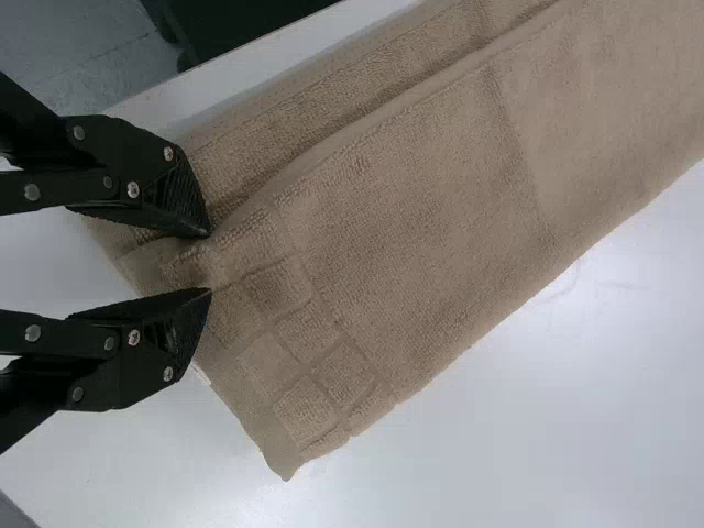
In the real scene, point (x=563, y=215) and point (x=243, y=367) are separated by 0.21 meters, point to point.
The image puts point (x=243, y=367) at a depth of 0.21 meters.
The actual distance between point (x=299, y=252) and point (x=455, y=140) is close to 0.10 meters.
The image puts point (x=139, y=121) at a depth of 0.19 meters.
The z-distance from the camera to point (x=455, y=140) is 0.24 meters.
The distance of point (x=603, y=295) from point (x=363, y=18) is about 0.25 meters.
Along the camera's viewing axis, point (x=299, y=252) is 0.21 meters out.
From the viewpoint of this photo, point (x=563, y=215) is 0.27 meters away.
